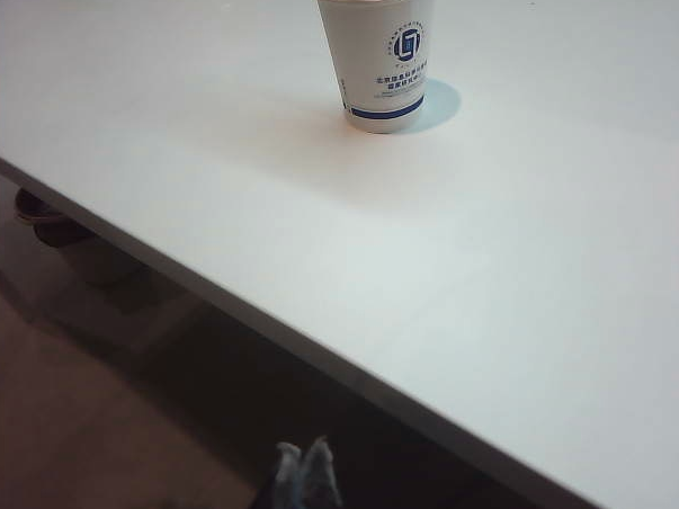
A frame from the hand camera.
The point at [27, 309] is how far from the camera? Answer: The point at [27, 309] sits about 132 cm away.
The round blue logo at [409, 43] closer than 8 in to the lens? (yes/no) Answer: No.
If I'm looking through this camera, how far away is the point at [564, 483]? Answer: Its depth is about 17 cm.
